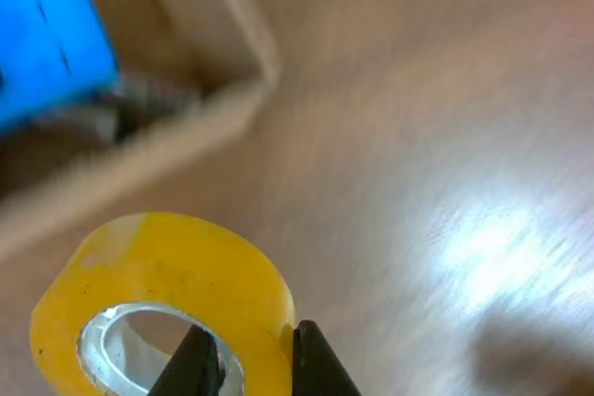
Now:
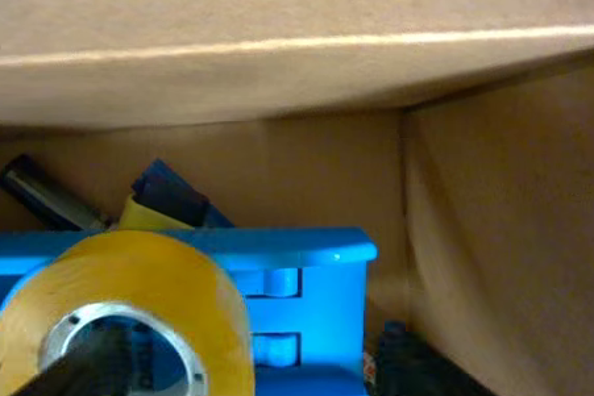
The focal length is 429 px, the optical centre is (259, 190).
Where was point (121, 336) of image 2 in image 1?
on the gripper
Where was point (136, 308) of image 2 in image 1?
moved
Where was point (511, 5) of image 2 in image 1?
out of view
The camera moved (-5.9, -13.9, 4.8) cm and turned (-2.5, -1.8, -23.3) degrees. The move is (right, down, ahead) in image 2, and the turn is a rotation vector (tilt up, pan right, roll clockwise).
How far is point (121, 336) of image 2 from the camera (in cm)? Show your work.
In image 1: it moves with the camera, so can't triangulate
Estimated depth ≈ 8.9 cm
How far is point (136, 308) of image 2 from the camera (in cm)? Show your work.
In image 1: it moved, so can't triangulate
Estimated depth ≈ 8.7 cm
